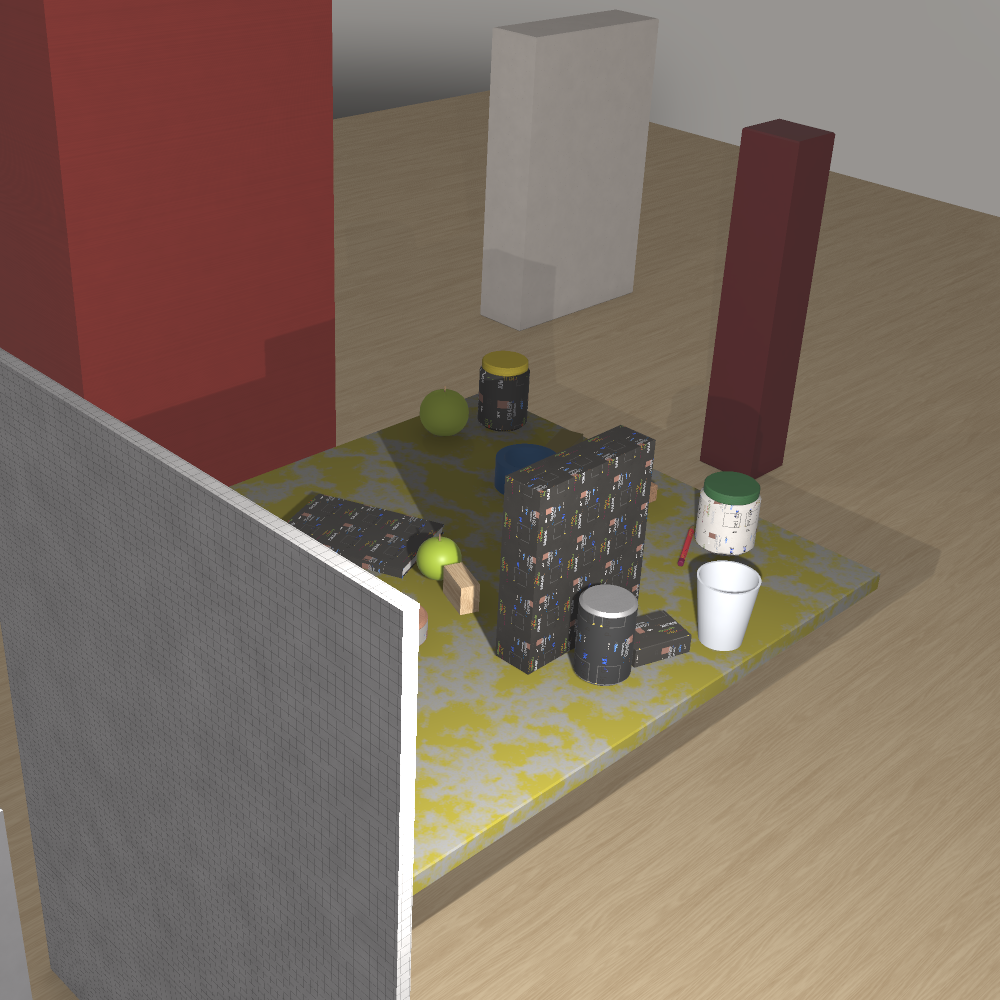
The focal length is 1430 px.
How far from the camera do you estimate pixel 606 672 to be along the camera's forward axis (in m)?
1.794

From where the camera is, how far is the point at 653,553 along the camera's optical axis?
2.102 meters

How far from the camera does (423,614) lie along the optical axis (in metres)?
1.869

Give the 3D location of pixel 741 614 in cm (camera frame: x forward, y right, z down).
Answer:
(185.6, 31.3, 14.9)

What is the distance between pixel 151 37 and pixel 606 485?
71.97 inches

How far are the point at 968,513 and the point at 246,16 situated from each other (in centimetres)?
225.3

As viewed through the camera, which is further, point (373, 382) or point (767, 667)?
point (373, 382)

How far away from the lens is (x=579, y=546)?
5.894ft

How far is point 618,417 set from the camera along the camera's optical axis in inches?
169.42

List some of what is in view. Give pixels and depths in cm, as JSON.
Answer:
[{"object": "jar", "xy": [503, 391], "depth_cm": 239.2}, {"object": "block", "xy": [461, 588], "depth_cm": 191.4}]

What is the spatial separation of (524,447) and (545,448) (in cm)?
3.3

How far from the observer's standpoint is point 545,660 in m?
1.838

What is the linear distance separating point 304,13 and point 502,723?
2.169 metres

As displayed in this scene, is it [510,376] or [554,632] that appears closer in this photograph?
[554,632]

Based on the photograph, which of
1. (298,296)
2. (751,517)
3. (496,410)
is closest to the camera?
(751,517)

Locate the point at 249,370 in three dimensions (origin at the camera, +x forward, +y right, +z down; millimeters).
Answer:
(3607, -632, -326)

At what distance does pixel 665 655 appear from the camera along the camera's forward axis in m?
1.863

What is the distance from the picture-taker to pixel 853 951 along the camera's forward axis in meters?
2.466
